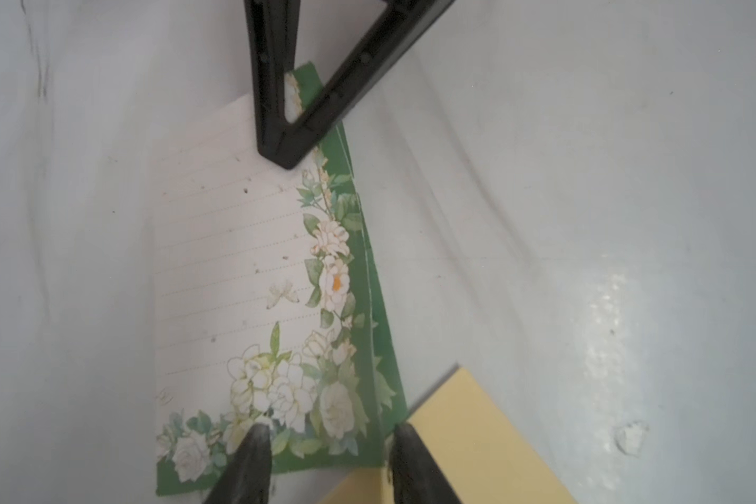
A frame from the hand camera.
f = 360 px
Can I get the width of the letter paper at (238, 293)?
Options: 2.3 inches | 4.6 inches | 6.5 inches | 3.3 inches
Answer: 3.3 inches
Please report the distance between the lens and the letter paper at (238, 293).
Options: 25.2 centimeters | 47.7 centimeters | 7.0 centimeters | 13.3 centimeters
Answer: 13.3 centimeters
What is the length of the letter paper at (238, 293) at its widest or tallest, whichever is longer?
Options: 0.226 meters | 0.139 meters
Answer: 0.139 meters
